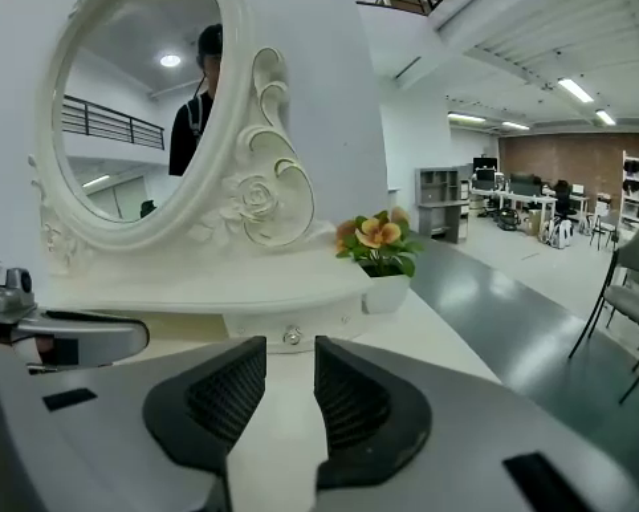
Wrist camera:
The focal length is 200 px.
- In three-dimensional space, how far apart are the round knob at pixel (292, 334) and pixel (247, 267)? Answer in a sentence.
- The distance from the round knob at pixel (292, 334) to pixel (247, 267) is 12.2 cm.
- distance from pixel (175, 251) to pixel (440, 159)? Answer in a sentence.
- The actual distance between pixel (175, 251) and pixel (440, 159) is close to 422.9 cm.
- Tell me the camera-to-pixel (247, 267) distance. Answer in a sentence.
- In camera coordinates, pixel (247, 267) has a depth of 28.3 cm.
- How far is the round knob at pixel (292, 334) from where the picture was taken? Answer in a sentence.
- From where the picture was taken, the round knob at pixel (292, 334) is about 22.3 cm away.
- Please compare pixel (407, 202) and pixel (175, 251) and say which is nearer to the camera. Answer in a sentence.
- In this photo, of pixel (407, 202) and pixel (175, 251), the one closer to the camera is pixel (175, 251).
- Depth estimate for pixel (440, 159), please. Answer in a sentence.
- The depth of pixel (440, 159) is 322.8 cm.
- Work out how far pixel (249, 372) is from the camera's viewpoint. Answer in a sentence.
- The depth of pixel (249, 372) is 9.2 cm.
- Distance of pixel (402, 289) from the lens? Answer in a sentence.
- Measured from the camera, pixel (402, 289) is 28.2 cm away.
